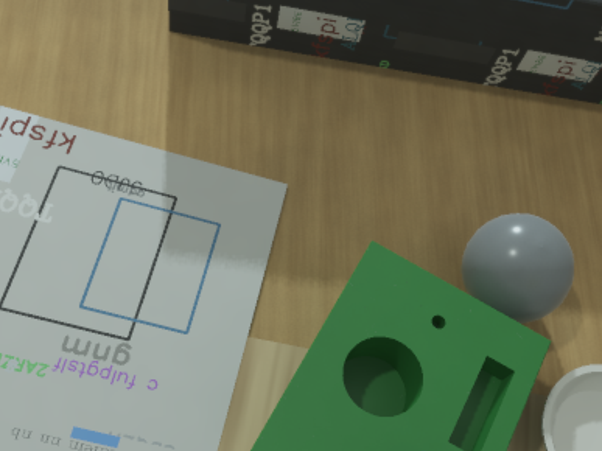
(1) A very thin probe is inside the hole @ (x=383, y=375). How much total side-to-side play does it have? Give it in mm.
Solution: 27
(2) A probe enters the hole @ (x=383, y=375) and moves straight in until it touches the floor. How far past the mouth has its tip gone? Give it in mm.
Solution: 22
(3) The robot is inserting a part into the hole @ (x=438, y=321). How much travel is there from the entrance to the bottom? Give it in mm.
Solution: 7
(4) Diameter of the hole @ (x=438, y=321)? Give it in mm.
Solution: 5
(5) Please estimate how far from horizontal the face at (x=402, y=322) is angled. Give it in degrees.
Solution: 0
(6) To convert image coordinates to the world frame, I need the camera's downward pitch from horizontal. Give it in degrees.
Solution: 61
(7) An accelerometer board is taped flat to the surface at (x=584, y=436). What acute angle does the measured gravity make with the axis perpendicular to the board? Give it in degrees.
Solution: 0
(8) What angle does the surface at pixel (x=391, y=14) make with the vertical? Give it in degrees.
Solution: 0
